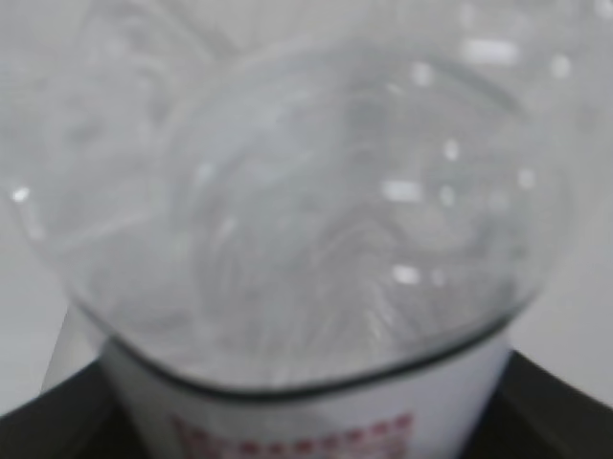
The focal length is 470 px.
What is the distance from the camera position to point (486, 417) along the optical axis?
0.076 meters

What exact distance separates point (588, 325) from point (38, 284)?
0.376 meters

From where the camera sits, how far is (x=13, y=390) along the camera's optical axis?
35.2 cm

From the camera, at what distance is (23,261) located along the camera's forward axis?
1.127ft

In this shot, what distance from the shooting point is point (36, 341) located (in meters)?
0.366

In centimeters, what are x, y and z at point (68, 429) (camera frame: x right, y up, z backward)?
(-3.3, -3.0, -6.4)

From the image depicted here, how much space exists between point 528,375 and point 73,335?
1.331ft

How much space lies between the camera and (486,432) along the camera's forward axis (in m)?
0.076

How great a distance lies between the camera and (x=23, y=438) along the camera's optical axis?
62 mm

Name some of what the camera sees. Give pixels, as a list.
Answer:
- bottle [298, 221]

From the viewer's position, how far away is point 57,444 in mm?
60

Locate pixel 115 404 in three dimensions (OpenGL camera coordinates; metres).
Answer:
(-0.029, -0.029, -0.071)

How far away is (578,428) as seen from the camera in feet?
0.211

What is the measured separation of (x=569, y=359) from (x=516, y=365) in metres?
0.227
